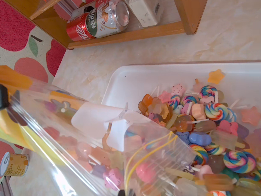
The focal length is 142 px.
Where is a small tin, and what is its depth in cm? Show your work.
Pixel: (14, 164)
Opposite edges: (0, 163), (27, 167)
Span in pixels = √((27 − 0)² + (167 − 163)²) = 27 px
True span ≈ 9.4 cm
Depth = focal length × true span ÷ span in pixels = 142 × 9.4 ÷ 27 = 49.4 cm
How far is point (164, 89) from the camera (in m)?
0.264
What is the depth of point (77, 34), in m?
0.441
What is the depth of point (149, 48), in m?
0.324
